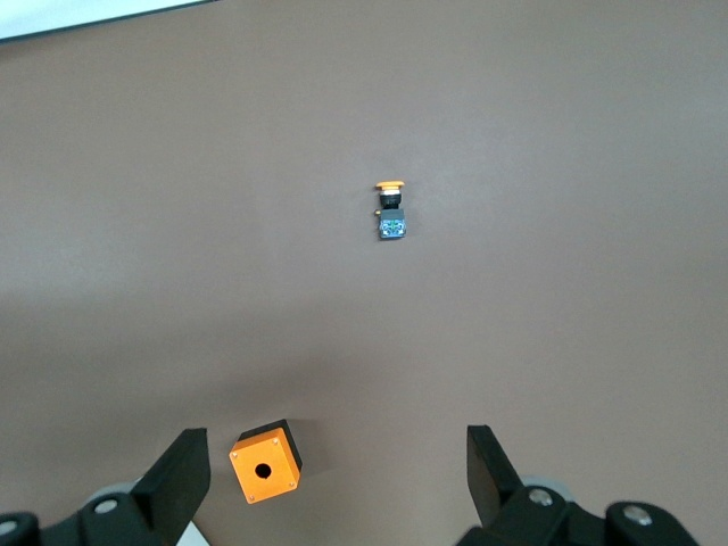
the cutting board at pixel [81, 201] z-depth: can't see any cutting board
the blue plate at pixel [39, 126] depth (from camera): blue plate not found
the spot at pixel [241, 346] depth from viewpoint: 641 millimeters
point-to-point distance the yellow-capped button at pixel [389, 212]–the spot at pixel [272, 342]: 253 millimeters
range the spot at pixel [80, 166] to the spot at pixel [183, 143]: 151 millimeters
